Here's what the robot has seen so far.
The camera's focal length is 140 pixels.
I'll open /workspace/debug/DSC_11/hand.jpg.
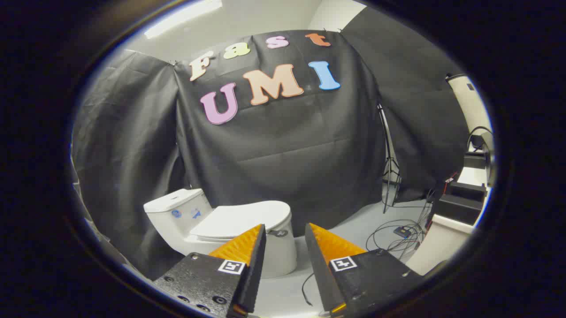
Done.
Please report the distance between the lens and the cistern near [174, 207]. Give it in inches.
13.4 inches.

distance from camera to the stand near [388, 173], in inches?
35.8 inches.

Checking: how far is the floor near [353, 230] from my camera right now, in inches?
30.2 inches.

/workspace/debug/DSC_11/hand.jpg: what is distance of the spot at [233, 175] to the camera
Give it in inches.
32.9 inches.

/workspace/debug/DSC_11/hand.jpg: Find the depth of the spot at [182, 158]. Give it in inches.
31.3 inches.

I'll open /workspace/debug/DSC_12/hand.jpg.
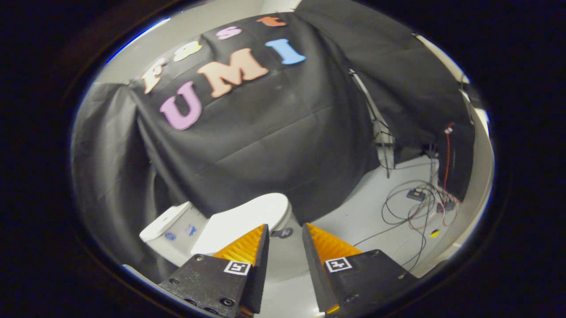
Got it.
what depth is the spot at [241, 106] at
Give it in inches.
26.4 inches.

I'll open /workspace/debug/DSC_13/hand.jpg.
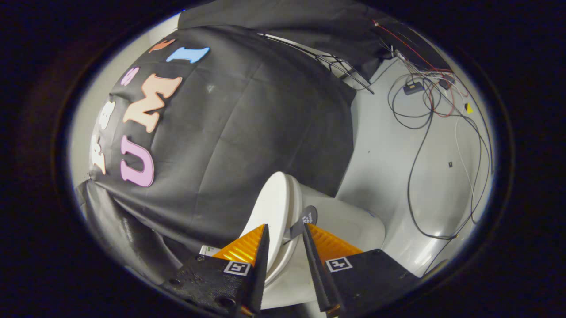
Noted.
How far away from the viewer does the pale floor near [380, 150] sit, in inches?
18.6 inches.

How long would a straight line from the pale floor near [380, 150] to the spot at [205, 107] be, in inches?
29.4 inches.

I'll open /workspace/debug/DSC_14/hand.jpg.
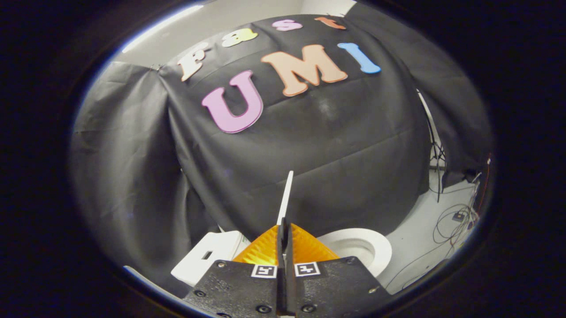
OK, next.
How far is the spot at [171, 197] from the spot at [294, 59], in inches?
35.5 inches.

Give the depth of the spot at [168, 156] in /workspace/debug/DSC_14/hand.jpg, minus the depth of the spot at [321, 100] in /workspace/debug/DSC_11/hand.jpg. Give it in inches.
-12.2 inches.

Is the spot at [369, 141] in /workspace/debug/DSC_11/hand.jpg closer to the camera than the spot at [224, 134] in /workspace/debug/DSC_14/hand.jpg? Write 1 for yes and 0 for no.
0

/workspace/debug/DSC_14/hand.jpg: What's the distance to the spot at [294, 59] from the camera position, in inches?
20.4 inches.

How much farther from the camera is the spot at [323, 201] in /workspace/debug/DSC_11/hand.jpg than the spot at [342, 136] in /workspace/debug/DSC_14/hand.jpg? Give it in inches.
12.4 inches.

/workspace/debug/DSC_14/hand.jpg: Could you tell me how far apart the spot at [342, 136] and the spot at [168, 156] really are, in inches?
31.2 inches.

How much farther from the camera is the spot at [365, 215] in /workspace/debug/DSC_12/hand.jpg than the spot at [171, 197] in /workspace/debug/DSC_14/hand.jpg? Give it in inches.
9.5 inches.

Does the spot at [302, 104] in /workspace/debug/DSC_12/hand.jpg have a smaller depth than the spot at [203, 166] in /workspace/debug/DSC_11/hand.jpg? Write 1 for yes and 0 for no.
1

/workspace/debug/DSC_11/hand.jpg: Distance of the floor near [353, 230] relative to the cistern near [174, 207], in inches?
38.9 inches.

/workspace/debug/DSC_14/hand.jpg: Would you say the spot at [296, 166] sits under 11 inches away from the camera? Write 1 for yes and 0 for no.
0

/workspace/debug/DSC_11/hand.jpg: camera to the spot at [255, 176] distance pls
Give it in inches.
32.9 inches.

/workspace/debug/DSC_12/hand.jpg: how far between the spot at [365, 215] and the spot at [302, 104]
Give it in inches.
30.7 inches.

